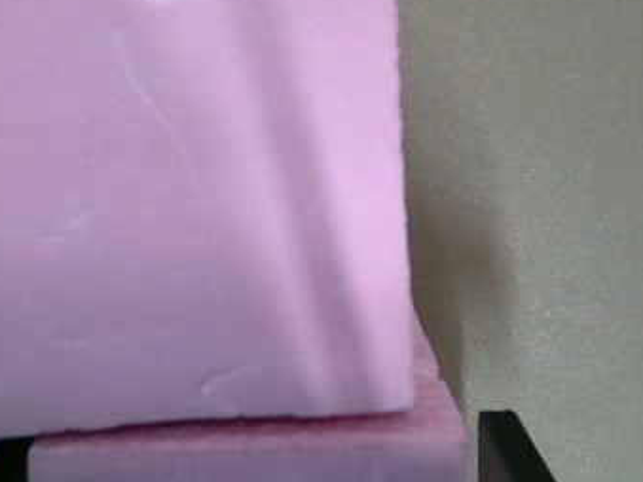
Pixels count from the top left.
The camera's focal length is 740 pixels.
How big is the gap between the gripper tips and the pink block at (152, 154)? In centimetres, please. Approx. 9.6 centimetres.
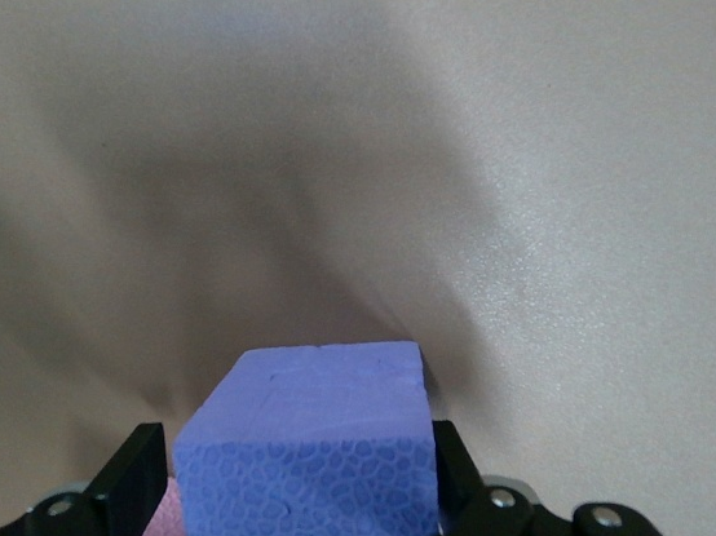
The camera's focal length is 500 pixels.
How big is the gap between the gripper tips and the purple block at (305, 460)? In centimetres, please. Approx. 6.1 centimetres.
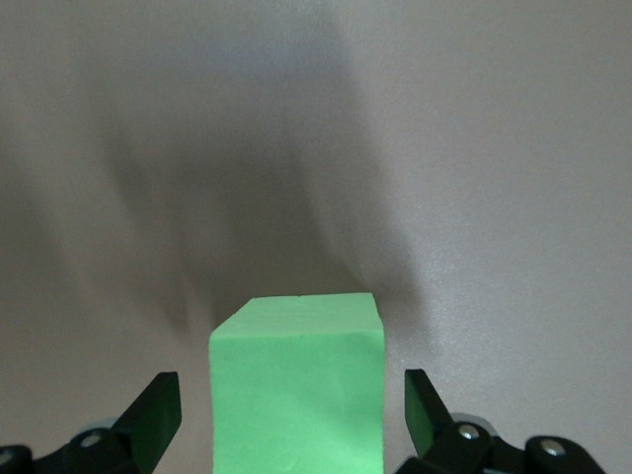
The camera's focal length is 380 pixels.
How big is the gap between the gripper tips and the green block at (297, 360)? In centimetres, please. Approx. 4.6 centimetres.
